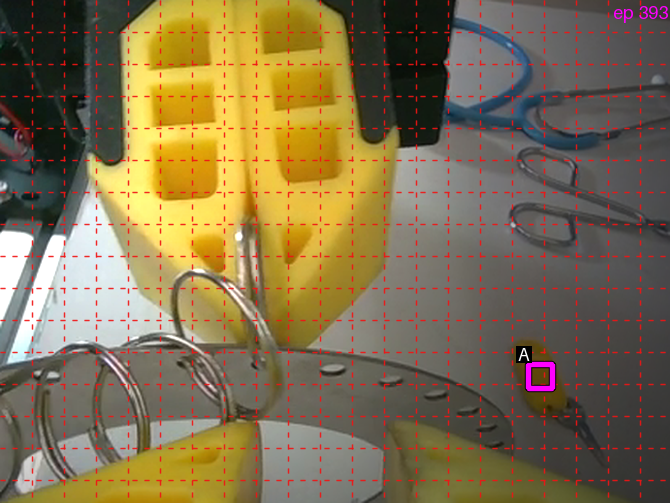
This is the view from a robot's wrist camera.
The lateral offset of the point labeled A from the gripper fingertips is 0.121 m to the right.
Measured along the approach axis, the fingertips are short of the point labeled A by 0.205 m.
